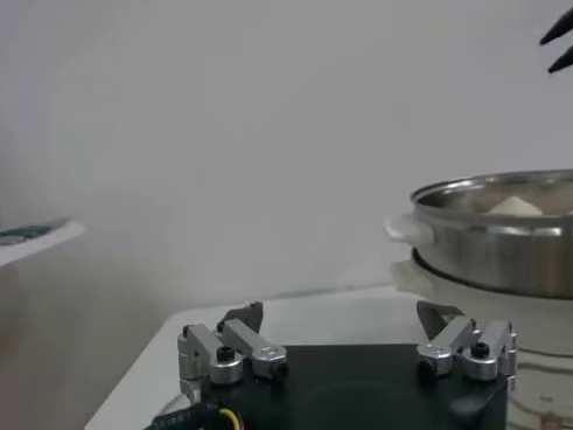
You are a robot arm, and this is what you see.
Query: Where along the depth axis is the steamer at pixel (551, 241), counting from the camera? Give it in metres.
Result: 0.292
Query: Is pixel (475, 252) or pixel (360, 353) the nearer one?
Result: pixel (360, 353)
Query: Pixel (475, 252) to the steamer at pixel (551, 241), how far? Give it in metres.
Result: 0.064
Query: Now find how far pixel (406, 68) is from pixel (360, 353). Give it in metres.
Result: 0.633
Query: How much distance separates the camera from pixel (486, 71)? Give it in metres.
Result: 0.672
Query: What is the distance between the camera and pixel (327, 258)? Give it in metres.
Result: 0.756
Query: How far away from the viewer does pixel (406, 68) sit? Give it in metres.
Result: 0.679
